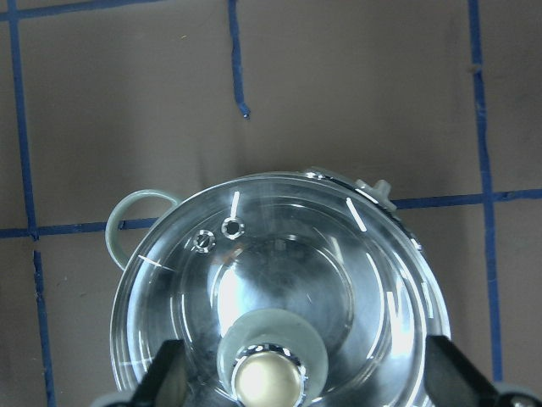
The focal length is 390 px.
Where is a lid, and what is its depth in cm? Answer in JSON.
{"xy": [301, 245], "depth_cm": 35.6}
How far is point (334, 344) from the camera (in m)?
0.364
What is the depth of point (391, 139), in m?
0.401
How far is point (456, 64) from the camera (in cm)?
39.3
